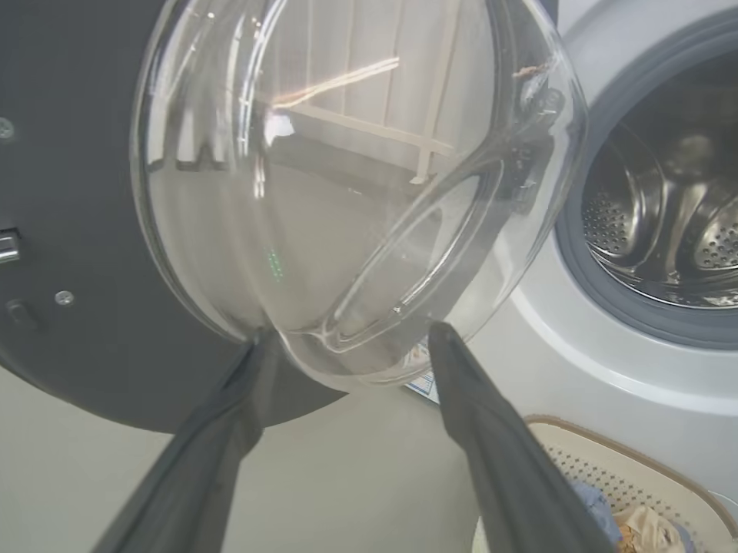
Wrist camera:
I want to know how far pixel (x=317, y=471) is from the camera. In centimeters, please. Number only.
55.1
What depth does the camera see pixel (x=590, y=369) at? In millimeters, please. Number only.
485
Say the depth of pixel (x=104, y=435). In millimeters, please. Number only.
523
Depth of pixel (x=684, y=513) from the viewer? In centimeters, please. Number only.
46.6
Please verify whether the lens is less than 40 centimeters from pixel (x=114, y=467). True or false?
false
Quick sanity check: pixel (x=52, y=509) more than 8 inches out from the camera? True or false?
true
